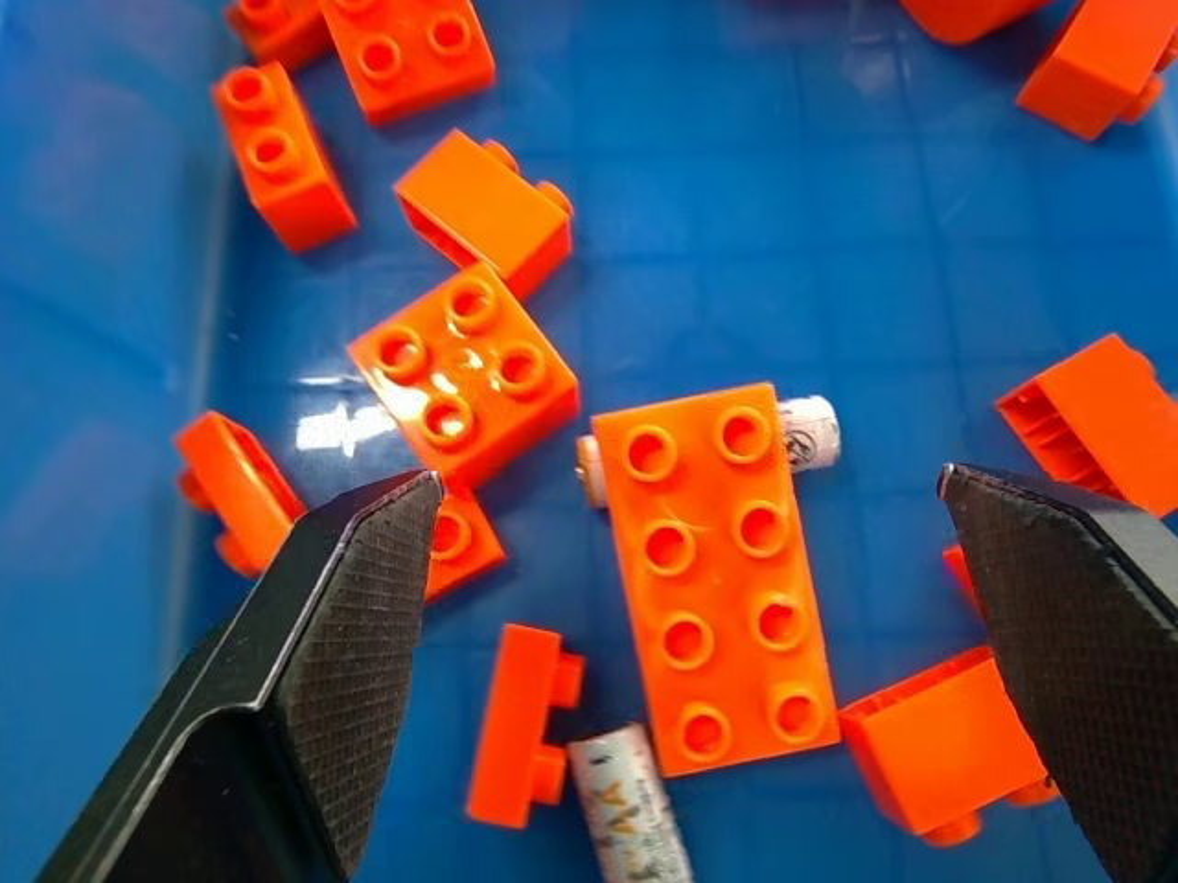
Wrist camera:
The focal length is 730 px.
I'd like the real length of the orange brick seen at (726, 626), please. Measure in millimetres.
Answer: 61 mm.
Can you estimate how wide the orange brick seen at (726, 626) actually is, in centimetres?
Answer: 3.1 cm.
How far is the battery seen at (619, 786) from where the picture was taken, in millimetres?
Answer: 119 mm.
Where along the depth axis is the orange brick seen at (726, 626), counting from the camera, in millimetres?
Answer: 123 mm.
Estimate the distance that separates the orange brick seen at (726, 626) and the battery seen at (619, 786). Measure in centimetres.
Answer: 3.2 cm.
